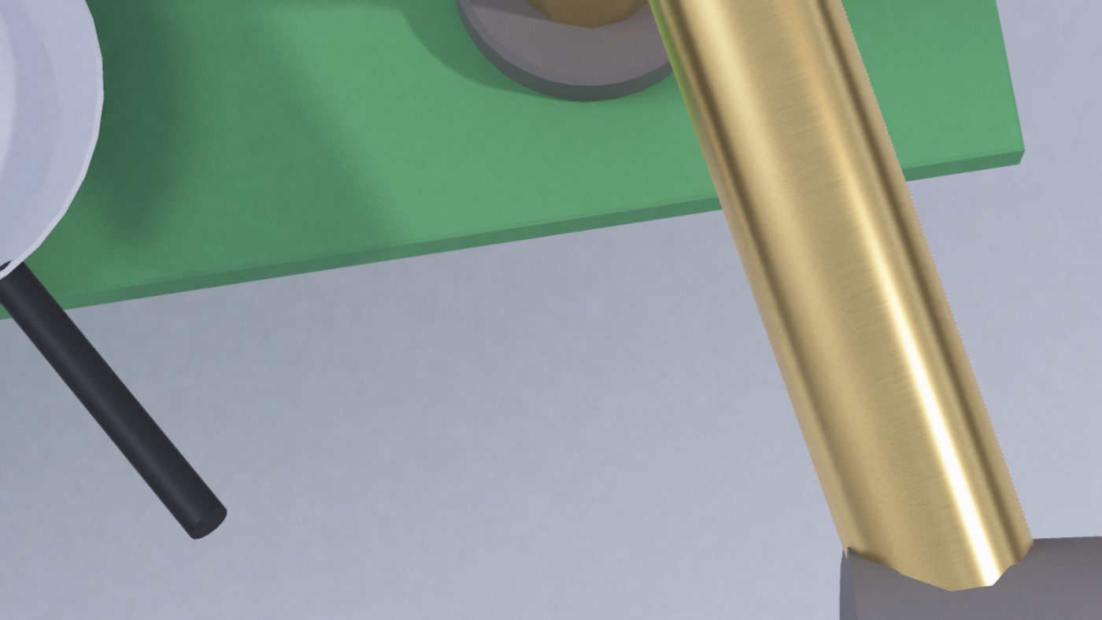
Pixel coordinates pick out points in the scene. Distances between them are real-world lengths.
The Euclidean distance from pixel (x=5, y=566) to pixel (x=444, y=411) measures one foot.
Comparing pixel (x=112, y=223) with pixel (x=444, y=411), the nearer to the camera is pixel (x=112, y=223).
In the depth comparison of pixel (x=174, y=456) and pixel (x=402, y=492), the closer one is pixel (x=174, y=456).
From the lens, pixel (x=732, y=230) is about six feet away.
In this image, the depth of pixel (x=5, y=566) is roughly nine feet.
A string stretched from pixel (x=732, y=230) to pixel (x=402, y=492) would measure three feet.
